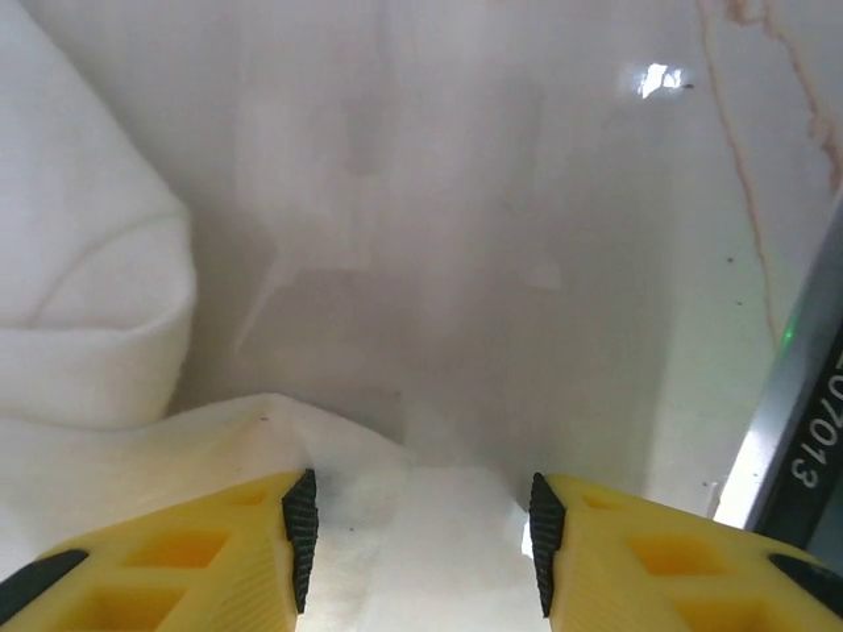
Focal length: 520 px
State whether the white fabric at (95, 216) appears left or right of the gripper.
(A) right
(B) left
B
